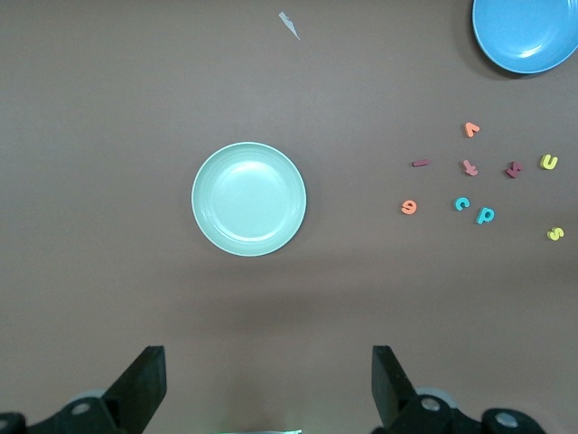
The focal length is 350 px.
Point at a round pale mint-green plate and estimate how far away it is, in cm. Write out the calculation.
Position in the image: (247, 196)
Edge pixels: (191, 199), (305, 199)
Span in the image = 305 - 191 = 114 px
Real span ≈ 19.6 cm
Distance = focal length × real span / span in the image = 350 × 19.6 / 114 = 60.2 cm
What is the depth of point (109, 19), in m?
0.582
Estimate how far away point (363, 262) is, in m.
0.649
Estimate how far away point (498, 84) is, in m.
0.609
